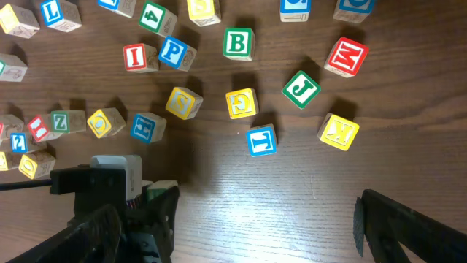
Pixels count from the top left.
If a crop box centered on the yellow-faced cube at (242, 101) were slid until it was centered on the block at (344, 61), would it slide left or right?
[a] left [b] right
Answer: b
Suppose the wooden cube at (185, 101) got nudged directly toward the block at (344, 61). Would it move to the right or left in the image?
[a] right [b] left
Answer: a
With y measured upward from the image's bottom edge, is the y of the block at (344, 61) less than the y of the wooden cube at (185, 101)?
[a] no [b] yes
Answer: a
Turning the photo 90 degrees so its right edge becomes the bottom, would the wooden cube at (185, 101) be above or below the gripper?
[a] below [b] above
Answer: b
